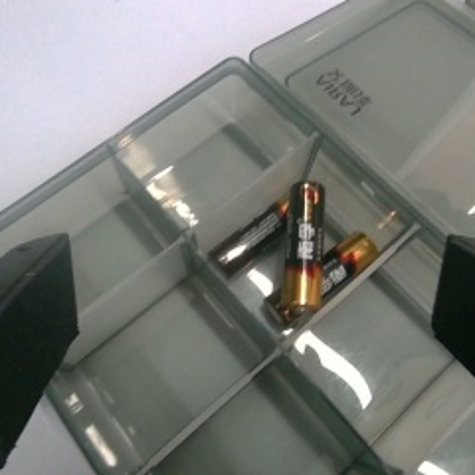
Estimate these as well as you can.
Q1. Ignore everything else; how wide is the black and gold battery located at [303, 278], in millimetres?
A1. 12 millimeters.

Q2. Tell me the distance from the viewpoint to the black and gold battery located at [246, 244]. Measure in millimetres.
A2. 176 millimeters.

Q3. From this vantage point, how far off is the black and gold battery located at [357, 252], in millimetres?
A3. 170 millimeters.

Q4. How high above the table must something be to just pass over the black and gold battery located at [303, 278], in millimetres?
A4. 31 millimeters.

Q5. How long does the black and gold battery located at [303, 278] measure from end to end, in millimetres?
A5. 53 millimeters.

